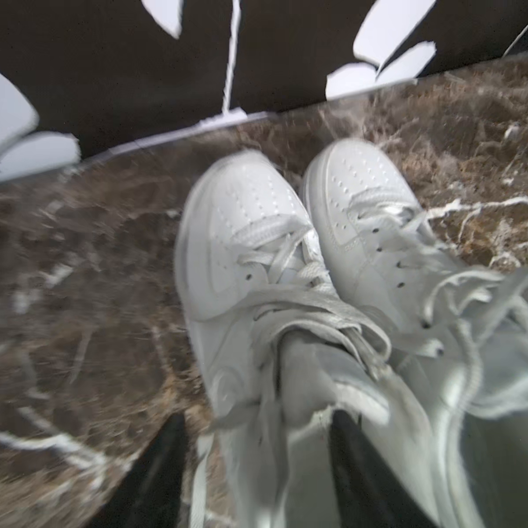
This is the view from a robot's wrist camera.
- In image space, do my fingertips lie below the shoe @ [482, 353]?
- Yes.
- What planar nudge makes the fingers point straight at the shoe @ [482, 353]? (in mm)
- The move is 93 mm right and 0 mm up.
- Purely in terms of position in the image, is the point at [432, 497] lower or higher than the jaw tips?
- In the image, the point at [432, 497] appears lower than the jaw tips.
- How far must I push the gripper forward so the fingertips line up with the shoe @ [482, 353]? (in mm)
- 29 mm or so.
